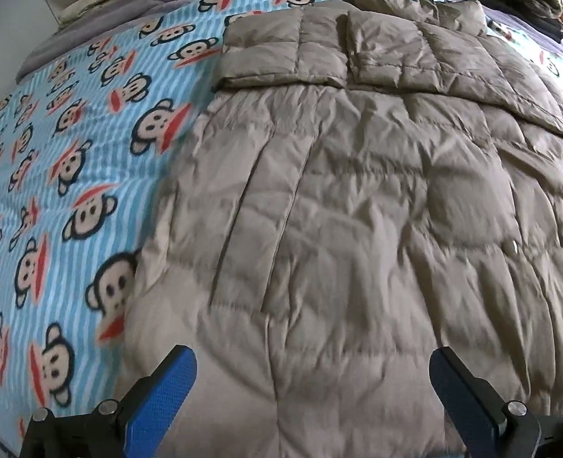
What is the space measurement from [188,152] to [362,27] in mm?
235

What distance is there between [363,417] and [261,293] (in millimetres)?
92

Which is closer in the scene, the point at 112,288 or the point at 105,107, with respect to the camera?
the point at 112,288

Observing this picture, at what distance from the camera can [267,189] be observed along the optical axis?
0.651ft

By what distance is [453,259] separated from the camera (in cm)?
15.7

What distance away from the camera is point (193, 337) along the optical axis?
15.2 cm

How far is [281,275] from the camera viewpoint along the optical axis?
0.544 feet

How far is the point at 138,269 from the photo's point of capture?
7.13 inches

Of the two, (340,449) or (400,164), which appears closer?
(340,449)

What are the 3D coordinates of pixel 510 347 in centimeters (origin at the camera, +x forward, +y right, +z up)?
(11.8, 14.1, -6.9)

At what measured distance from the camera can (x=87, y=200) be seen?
0.803ft

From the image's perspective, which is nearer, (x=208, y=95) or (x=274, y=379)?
(x=274, y=379)

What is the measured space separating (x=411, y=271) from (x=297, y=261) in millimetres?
71

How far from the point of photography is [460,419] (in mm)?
60

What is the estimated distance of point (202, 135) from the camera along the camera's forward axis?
231 mm

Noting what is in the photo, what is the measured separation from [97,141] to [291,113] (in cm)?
23.9

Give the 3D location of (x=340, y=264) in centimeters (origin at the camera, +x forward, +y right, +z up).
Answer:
(16.2, 3.5, -2.1)

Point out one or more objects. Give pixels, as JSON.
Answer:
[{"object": "monkey-print blanket", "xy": [58, 174]}]
